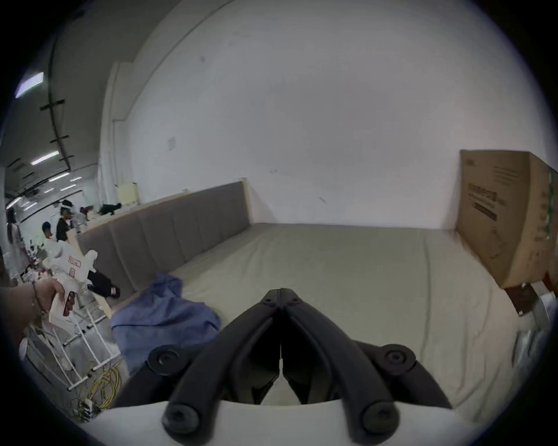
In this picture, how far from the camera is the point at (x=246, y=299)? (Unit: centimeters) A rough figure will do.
Somewhere near 50 cm.

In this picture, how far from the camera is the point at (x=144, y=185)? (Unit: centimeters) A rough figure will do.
Somewhere near 224 cm.

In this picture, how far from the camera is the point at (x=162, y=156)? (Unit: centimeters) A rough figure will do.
Somewhere near 172 cm.

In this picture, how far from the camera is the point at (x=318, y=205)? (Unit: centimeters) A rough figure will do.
Somewhere near 105 cm.

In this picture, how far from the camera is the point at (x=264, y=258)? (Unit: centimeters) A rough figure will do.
Somewhere near 75 cm.

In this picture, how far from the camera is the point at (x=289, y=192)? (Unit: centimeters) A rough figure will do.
Somewhere near 112 cm.

